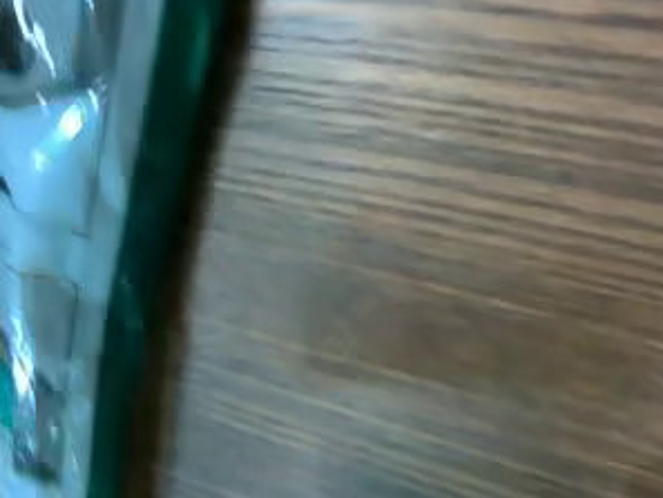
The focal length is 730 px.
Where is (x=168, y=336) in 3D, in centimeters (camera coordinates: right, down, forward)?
(-2.8, 1.5, 12.3)

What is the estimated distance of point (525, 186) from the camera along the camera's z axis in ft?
0.291

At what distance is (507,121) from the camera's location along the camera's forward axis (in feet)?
0.288

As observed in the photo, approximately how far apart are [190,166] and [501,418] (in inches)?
2.31

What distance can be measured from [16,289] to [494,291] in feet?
0.280

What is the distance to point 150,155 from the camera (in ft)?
0.365

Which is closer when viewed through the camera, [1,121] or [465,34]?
[465,34]

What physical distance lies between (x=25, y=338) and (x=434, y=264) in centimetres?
8.0

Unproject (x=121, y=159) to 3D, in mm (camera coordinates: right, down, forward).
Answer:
(-32, -14, 113)

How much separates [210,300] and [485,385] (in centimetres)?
4.6

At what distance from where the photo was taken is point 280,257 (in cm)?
10.8

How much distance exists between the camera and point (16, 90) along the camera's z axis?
0.118m

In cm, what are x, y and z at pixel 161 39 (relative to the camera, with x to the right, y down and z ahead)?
(-2.4, -2.9, 10.4)

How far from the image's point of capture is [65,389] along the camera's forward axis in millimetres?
133

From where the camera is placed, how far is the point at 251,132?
0.342 ft

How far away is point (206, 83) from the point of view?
0.345 ft

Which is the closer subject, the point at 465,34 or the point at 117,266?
the point at 465,34

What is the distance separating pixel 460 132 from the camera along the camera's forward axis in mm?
91

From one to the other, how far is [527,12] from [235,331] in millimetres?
64

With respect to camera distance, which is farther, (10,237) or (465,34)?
(10,237)
